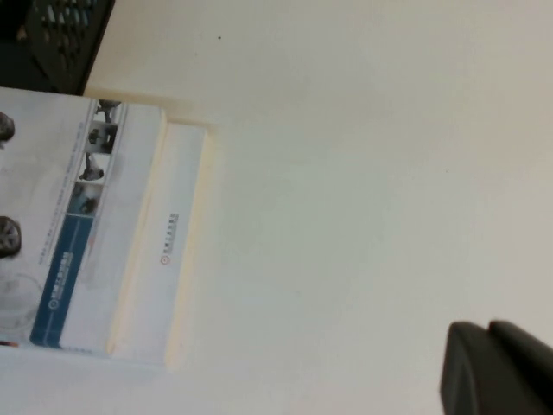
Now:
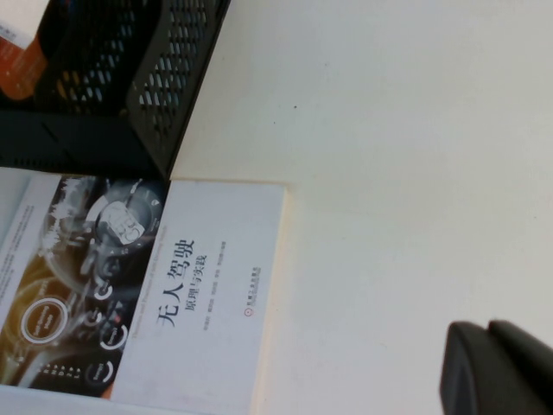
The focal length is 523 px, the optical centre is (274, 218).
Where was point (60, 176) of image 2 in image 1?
out of view
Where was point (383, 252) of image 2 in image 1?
[302, 200]
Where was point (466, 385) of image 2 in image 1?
on the gripper
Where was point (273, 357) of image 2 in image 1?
[189, 304]
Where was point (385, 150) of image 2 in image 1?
[311, 93]
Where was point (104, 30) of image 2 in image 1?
out of view
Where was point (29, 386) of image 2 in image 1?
out of view
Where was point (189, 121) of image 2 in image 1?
[100, 44]
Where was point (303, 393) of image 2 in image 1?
[218, 339]
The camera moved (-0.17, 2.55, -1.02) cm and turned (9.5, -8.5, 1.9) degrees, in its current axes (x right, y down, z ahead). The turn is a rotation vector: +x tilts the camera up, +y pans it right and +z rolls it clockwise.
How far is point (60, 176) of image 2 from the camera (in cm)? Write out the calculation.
Match in image 1: out of view, so can't triangulate
Depth by eye ≈ 48.3 cm
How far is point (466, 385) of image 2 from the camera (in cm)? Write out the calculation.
Match in image 1: it moves with the camera, so can't triangulate
Depth by eye ≈ 10.0 cm
